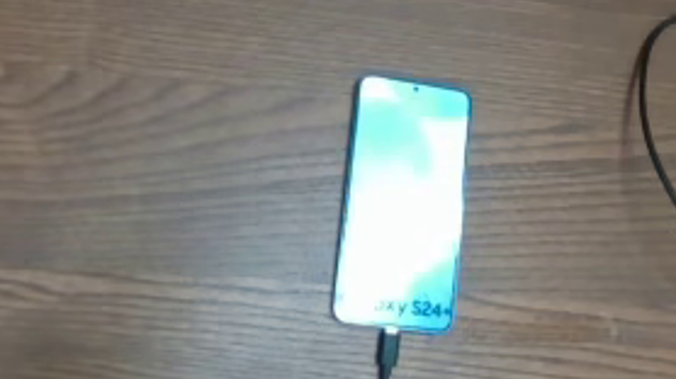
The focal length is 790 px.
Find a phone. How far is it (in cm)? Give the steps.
Pixel: (402, 219)
Edge pixels: (391, 326), (419, 82)
Apparent size = √((419 − 391)² + (326 − 82)²) = 246 px
Actual size ≈ 15.6 cm
Distance from the camera = focal length × actual size ÷ apparent size = 790 × 15.6 ÷ 246 = 50.1 cm
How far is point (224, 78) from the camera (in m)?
0.488
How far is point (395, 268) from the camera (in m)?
0.487
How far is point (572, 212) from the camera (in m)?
0.523
